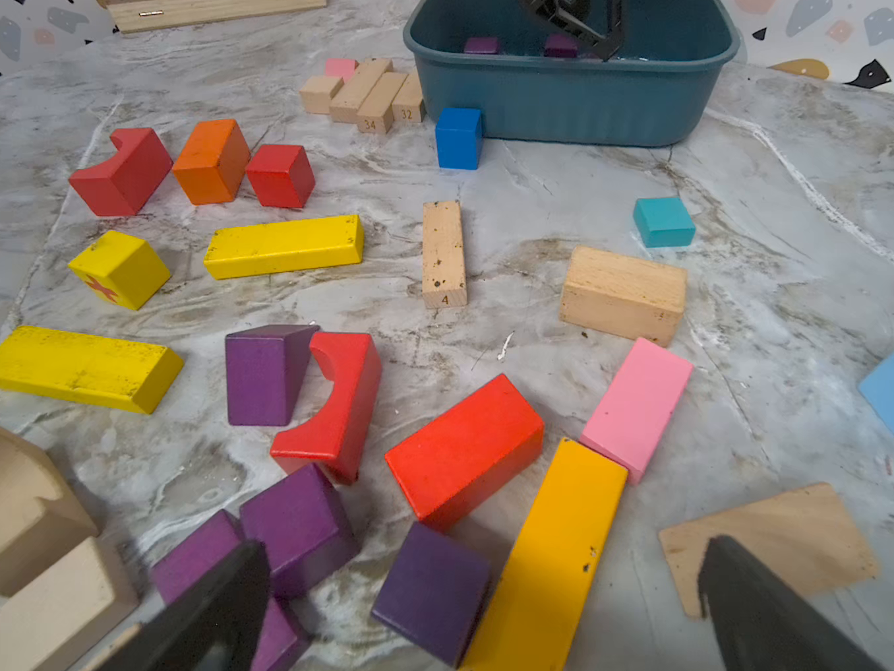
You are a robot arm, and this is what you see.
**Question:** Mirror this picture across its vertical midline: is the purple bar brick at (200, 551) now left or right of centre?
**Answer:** right

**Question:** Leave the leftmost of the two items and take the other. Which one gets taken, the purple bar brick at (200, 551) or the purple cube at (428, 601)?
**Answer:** the purple cube

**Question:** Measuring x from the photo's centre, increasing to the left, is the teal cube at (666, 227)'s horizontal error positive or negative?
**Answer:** negative

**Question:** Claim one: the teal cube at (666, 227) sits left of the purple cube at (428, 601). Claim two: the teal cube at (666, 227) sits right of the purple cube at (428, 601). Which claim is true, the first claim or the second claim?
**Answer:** the second claim

